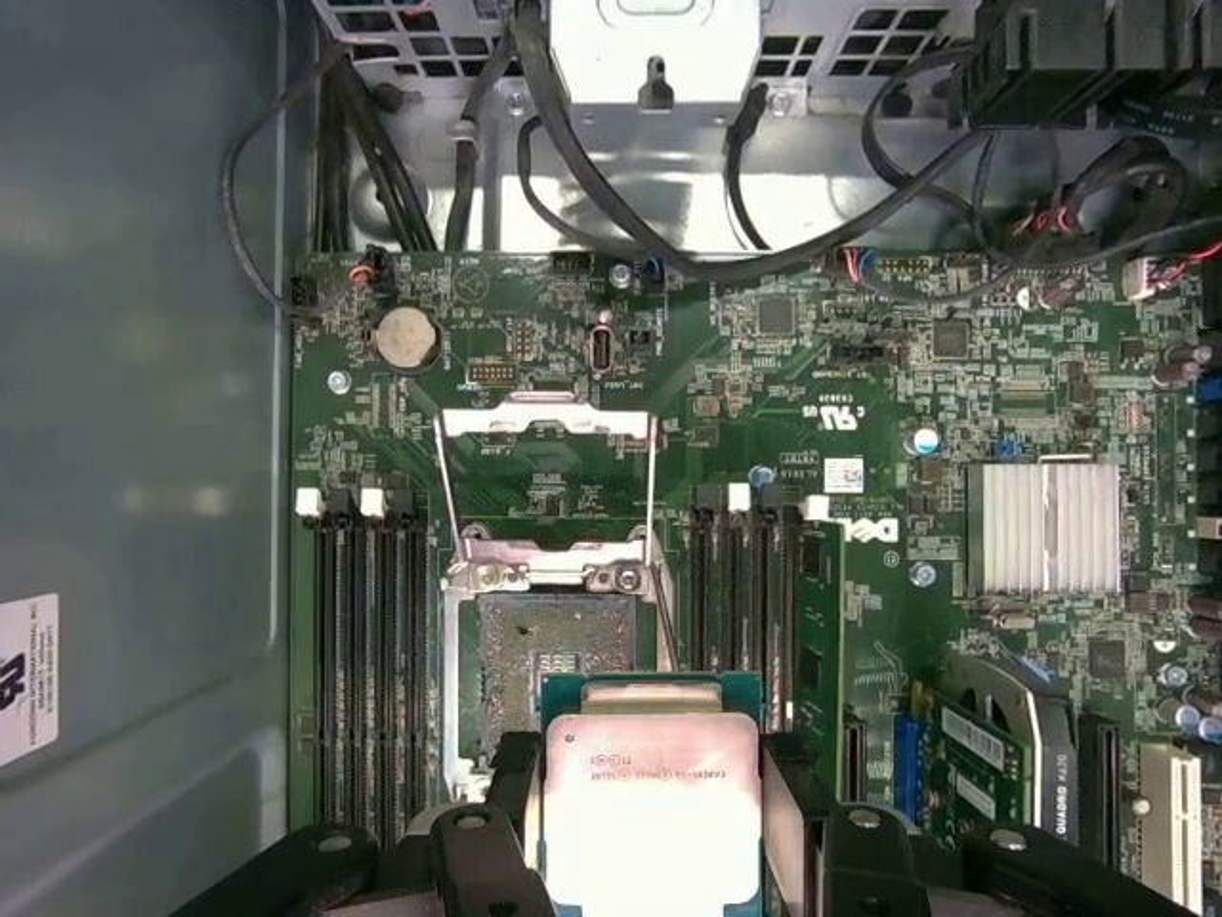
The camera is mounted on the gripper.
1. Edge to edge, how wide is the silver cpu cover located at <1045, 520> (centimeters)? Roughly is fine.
5 centimetres, roughly.
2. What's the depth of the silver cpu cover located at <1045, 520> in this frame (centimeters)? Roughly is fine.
24 centimetres.
